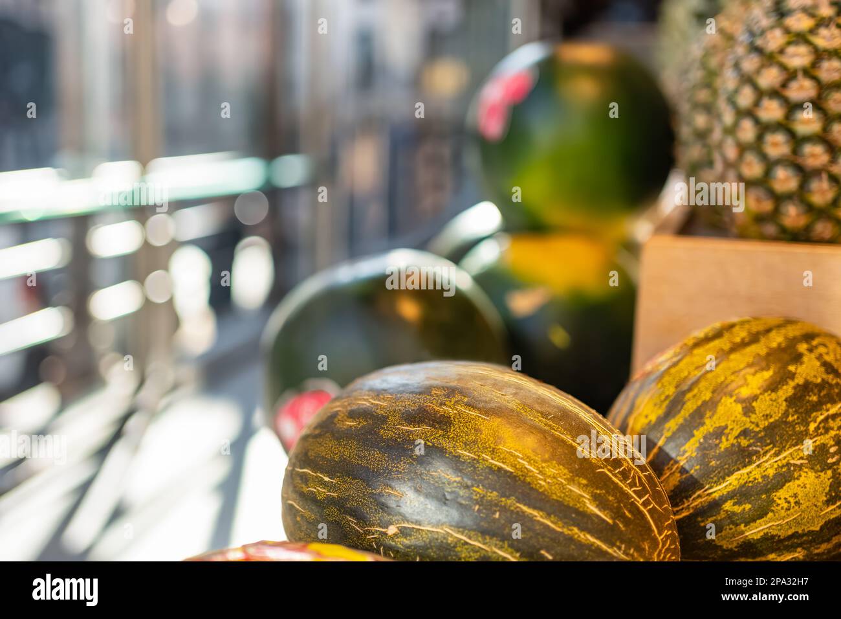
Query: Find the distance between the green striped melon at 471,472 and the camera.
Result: About 77 cm
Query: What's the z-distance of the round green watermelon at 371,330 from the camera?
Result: About 121 cm
